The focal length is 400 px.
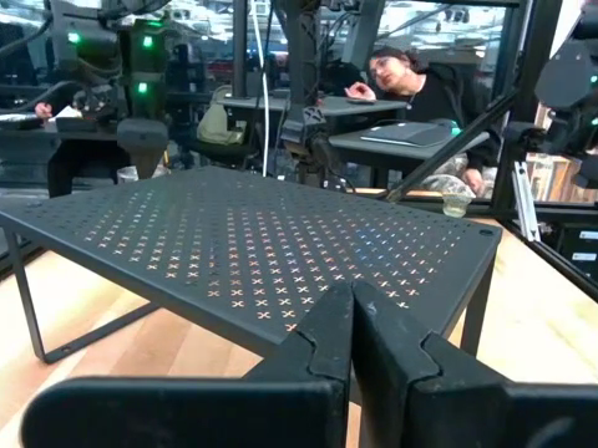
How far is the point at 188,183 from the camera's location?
0.364 m

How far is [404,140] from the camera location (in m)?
1.306

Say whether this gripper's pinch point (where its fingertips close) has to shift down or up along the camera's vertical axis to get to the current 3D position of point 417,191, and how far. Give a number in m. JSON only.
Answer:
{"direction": "up", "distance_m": 0.091}

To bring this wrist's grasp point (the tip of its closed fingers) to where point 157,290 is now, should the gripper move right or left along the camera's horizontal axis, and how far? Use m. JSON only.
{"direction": "left", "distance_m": 0.084}

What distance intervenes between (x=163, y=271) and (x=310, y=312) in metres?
0.151

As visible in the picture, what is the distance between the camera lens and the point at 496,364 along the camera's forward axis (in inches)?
15.22

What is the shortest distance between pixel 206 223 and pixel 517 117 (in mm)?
679

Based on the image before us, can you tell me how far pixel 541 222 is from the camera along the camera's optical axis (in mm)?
773

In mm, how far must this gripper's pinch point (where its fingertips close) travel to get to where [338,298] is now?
18

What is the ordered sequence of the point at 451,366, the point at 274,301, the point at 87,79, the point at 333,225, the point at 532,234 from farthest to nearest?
the point at 532,234, the point at 87,79, the point at 333,225, the point at 274,301, the point at 451,366

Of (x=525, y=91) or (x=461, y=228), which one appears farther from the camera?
(x=525, y=91)

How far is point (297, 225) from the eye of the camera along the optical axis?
280 mm

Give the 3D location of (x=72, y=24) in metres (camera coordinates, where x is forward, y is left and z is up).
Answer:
(0.486, 0.269, 0.238)

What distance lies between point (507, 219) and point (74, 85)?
782mm

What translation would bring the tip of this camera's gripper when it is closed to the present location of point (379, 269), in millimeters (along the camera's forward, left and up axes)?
(112, -31, -5)

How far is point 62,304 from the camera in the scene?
17.42 inches

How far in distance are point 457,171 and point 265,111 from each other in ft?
2.547

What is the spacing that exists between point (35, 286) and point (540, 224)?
83.8 cm

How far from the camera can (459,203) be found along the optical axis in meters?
0.765

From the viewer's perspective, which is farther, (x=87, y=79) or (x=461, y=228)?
(x=87, y=79)

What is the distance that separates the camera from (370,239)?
0.261 metres

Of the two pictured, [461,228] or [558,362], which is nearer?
[461,228]

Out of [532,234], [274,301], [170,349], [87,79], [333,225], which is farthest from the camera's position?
[532,234]

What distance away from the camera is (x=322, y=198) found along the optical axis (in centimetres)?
34.2

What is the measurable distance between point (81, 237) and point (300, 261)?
0.142 meters

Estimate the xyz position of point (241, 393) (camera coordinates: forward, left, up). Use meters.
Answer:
(0.035, 0.005, -0.015)

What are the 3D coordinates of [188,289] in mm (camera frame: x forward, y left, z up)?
(200, 54, -32)
